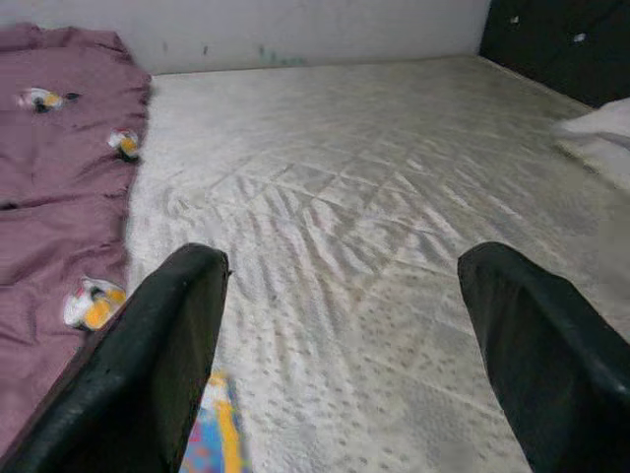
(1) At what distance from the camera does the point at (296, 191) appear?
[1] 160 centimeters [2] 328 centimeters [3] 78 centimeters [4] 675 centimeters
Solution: [3] 78 centimeters
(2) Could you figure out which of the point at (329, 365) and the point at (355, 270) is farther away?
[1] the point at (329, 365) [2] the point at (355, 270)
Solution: [2] the point at (355, 270)
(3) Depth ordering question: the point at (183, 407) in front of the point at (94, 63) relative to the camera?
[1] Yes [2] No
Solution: [1] Yes
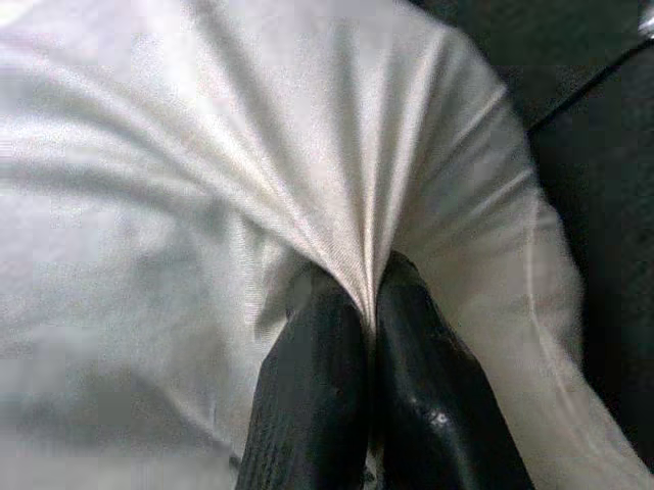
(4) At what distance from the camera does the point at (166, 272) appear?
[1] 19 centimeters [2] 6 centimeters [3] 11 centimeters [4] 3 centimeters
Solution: [3] 11 centimeters
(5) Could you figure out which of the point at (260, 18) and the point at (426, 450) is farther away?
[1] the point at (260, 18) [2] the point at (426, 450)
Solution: [1] the point at (260, 18)
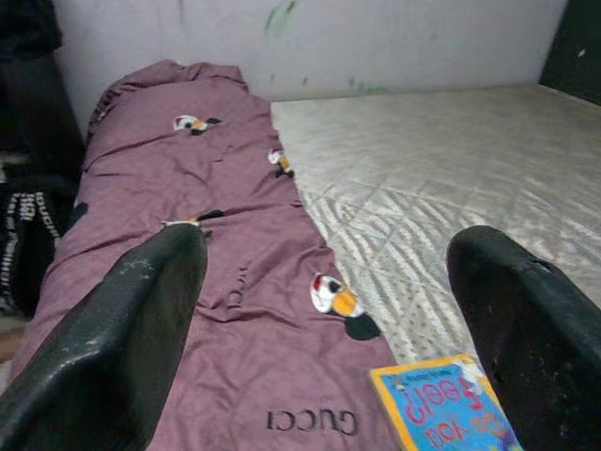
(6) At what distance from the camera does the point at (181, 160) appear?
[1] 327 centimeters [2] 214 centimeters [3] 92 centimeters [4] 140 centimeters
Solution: [3] 92 centimeters
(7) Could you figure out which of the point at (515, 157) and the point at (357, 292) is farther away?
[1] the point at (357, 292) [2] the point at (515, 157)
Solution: [2] the point at (515, 157)
